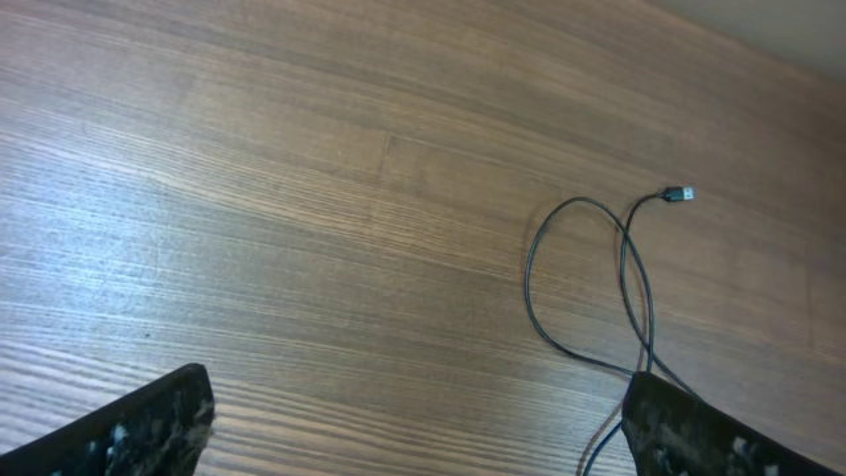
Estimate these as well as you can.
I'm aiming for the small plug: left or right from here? right
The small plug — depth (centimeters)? 44.1
